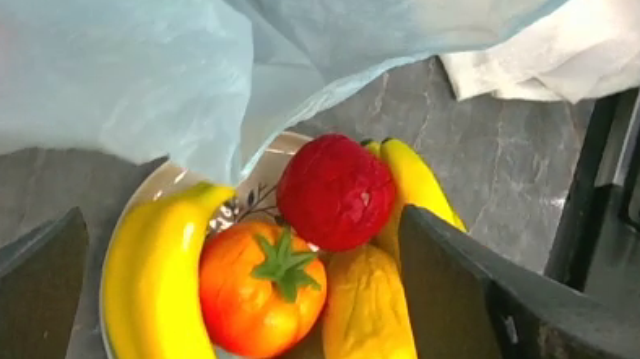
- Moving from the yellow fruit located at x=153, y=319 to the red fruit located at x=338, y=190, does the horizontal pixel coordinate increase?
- yes
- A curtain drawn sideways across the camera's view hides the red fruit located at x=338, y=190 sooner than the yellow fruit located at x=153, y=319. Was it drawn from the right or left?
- right
